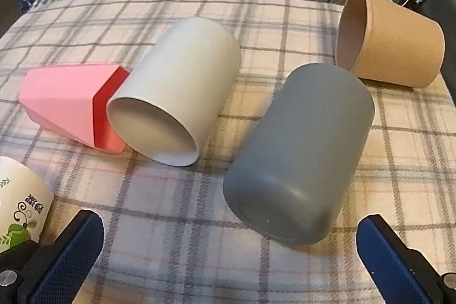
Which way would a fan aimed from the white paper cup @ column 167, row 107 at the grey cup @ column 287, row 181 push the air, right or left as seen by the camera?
Right.
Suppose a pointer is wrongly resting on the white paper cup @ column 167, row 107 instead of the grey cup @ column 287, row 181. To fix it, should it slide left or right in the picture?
Right.
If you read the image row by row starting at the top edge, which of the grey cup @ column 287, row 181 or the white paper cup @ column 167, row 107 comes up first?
The white paper cup.
